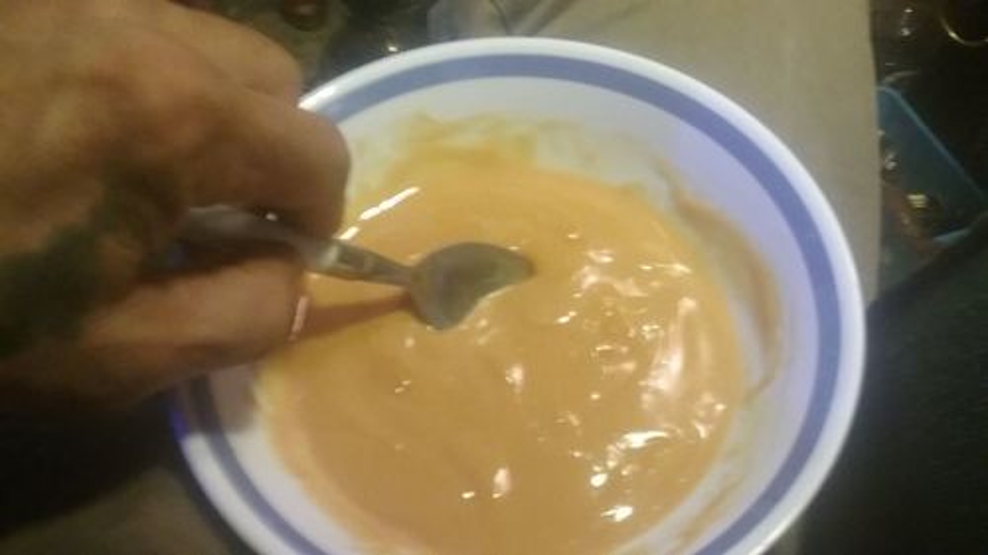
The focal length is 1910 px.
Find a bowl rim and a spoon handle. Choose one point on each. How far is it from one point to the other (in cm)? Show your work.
Bowl rim: at (682, 103), depth ≈ 51.3 cm
Spoon handle: at (301, 243), depth ≈ 44.9 cm
Gap in the image plane ≈ 10.4 cm
Depth gap = 51.3 - 44.9 = 6.4 cm
Total distance = √(gap in the image plane² + depth gap²) = √(10.4² + 6.4²) = 12.2 cm
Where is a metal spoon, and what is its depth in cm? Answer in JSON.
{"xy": [348, 261], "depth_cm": 47.5}
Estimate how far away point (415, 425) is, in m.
0.498
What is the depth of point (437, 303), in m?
0.516
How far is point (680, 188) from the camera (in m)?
0.536
